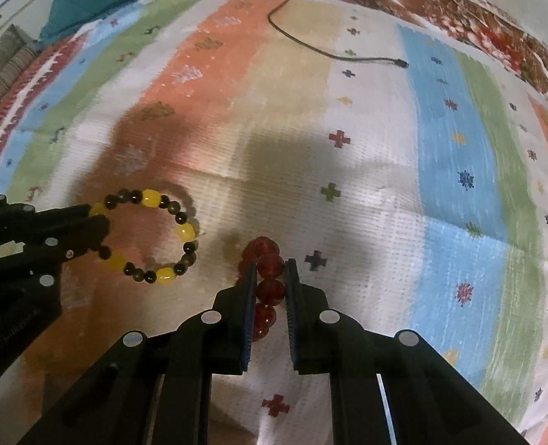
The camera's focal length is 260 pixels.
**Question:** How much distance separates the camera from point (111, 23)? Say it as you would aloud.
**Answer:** Thirteen inches.

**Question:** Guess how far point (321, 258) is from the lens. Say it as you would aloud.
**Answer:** Seven inches.

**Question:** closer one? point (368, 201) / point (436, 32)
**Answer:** Point (368, 201).

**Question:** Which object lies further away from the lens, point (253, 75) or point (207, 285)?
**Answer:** Point (253, 75).

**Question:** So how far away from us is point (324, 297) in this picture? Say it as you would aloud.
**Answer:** Four inches.

